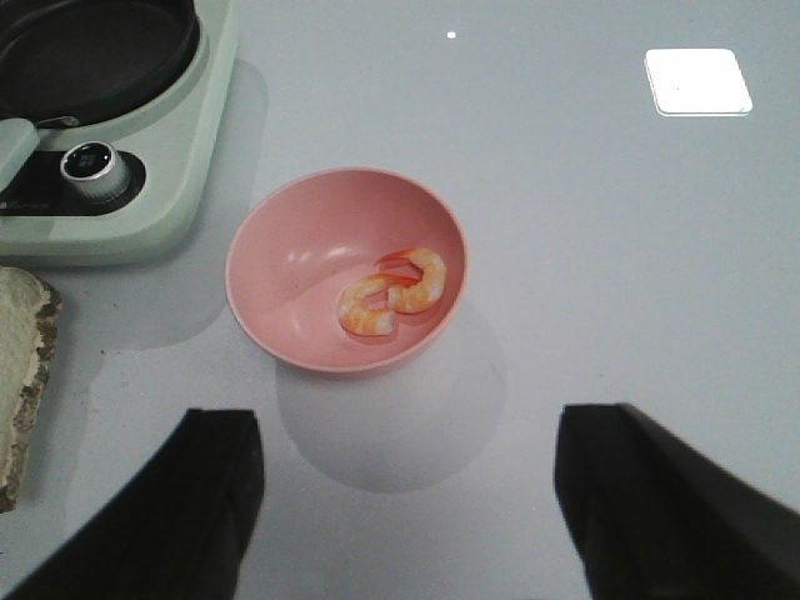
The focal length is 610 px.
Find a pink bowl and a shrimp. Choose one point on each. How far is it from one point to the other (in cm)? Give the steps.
Pink bowl: pixel (318, 236), depth ≈ 38.5 cm
Shrimp: pixel (415, 299), depth ≈ 36.3 cm
Offset across the image ≈ 7.2 cm
Depth offset = 38.5 − 36.3 = 2.2 cm
Total distance = √(offset across the image² + depth offset²) = √(7.2² + 2.2²) = 7.5 cm
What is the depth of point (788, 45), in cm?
50.2
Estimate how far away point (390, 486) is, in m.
0.33
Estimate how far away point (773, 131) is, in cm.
45.3
